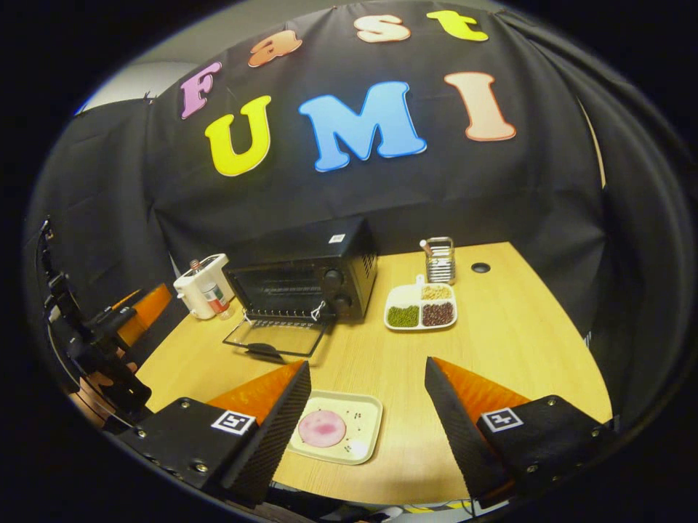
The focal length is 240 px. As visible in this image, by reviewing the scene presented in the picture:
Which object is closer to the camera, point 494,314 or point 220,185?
point 494,314

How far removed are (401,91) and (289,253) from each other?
600mm

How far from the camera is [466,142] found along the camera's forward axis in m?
0.517

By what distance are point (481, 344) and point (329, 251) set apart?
0.365 m

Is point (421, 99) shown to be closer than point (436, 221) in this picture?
Yes

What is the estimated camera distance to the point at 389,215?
705 millimetres

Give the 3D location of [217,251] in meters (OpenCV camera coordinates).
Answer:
(-0.625, -0.055, 0.976)

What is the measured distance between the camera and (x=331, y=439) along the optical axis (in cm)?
25.5

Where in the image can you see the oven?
(302,272)

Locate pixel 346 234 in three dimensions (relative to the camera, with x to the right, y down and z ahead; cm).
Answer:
(-0.6, -7.2, 53.9)

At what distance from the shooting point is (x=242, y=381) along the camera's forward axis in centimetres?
41.3

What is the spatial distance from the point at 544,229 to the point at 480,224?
0.806 ft

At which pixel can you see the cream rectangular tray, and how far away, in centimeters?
[364, 414], 29.6 centimeters

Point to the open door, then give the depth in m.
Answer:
[277, 338], 0.529 m

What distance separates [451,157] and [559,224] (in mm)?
449

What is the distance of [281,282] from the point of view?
1.881 feet

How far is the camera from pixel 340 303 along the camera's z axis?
1.579ft

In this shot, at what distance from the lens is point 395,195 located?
0.665 metres

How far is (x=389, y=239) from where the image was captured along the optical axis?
2.464 feet

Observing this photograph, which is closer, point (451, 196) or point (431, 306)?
point (431, 306)
